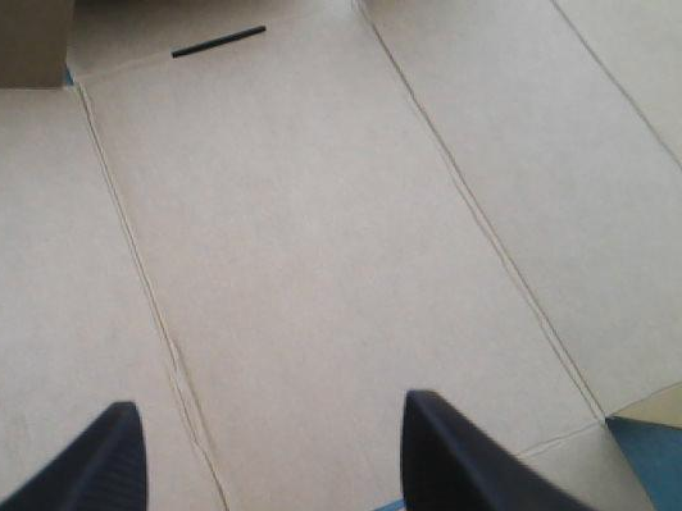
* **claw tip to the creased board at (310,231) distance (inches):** 9
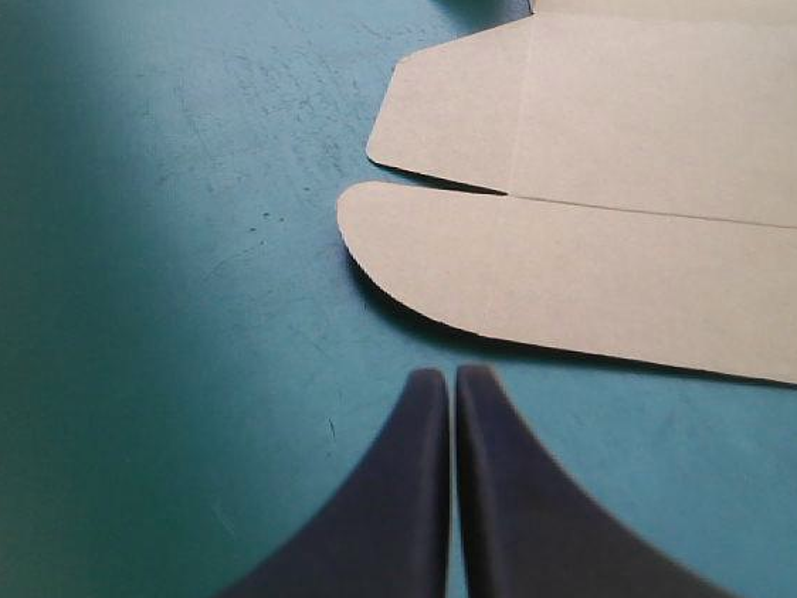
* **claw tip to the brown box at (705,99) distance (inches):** 16
